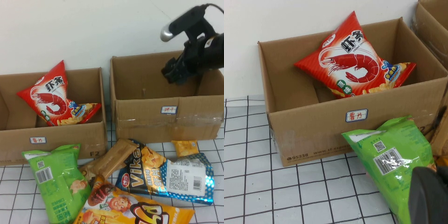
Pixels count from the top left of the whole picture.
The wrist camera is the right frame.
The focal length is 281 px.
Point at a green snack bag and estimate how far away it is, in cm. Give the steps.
Location: (393, 158)
Endpoints: (374, 180), (429, 144)
Size in pixels = √((429 - 374)² + (180 - 144)²) = 66 px
Actual size ≈ 10.2 cm
Depth = focal length · actual size / size in pixels = 281 · 10.2 / 66 = 43.4 cm
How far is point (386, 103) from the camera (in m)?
0.473
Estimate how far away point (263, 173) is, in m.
0.538
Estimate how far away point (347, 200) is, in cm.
48.9
